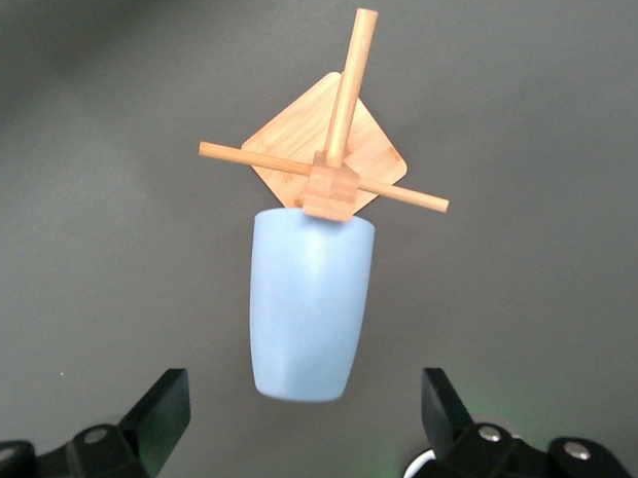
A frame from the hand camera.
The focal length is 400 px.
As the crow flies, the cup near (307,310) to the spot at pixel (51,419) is 61.7 cm.
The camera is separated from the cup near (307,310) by 22.1 cm.
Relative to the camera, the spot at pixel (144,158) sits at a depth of 52.6 cm.
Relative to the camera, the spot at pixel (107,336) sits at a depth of 58.4 cm.
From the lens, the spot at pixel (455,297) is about 57.3 cm away.
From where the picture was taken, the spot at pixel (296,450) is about 63.1 cm away.
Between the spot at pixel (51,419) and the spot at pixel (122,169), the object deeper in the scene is the spot at pixel (51,419).
